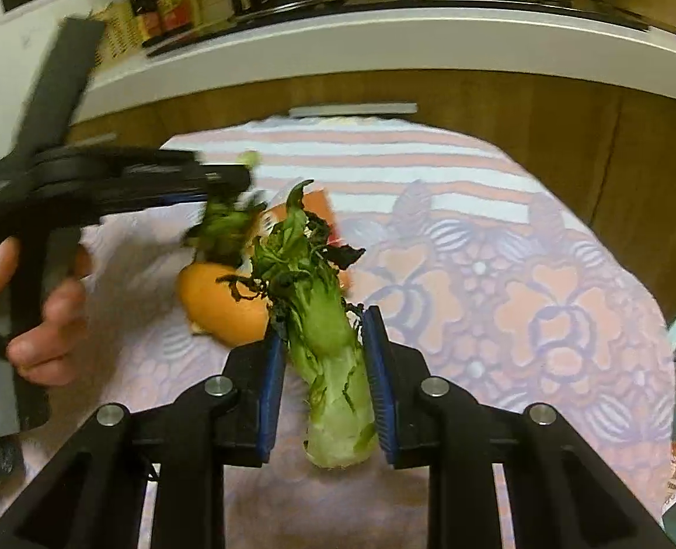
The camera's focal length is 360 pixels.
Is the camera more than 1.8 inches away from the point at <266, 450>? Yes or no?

yes

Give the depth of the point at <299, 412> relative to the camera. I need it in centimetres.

17.0 centimetres

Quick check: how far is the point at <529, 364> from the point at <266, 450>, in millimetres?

146 millimetres

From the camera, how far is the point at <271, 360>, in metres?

0.094 metres

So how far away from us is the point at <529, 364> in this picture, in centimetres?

16.3 centimetres

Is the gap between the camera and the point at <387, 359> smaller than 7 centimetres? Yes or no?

no

